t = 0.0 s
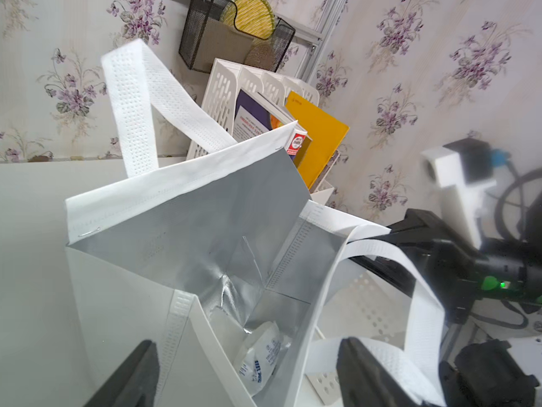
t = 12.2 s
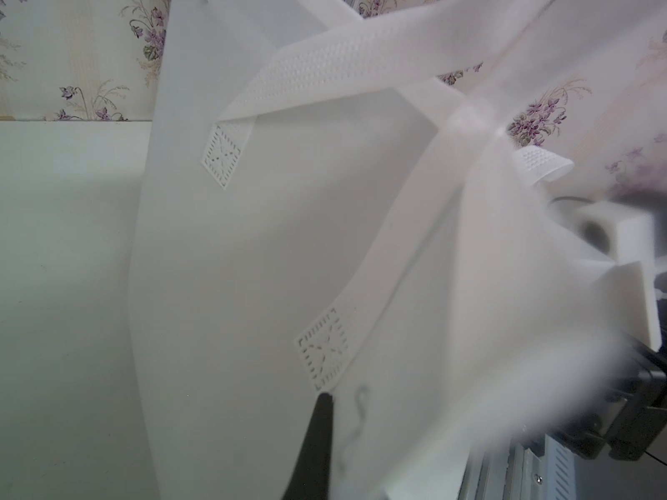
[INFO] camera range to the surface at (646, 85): 51.1 cm
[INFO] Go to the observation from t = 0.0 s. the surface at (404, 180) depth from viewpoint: 84.0 cm
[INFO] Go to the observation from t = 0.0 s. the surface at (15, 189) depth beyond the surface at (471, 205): 20.9 cm
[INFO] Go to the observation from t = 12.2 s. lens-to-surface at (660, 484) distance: 42.3 cm
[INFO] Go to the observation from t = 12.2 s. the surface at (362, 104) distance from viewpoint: 9.1 cm
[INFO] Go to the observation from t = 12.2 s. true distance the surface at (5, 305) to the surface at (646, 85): 96.8 cm
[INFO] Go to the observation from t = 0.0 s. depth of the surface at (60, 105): 54.7 cm
